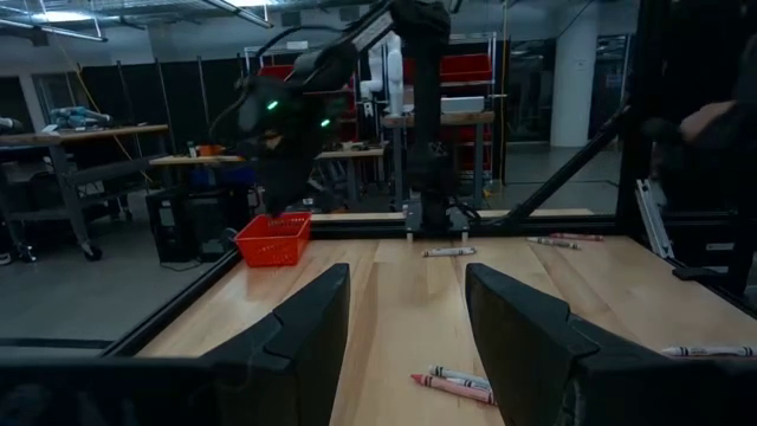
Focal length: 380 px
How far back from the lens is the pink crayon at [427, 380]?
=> 37.4 cm.
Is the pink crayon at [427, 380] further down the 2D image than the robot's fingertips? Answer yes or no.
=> Yes.
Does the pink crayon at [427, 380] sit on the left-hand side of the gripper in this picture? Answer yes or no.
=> No.
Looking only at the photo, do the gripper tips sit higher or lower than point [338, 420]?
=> Higher.
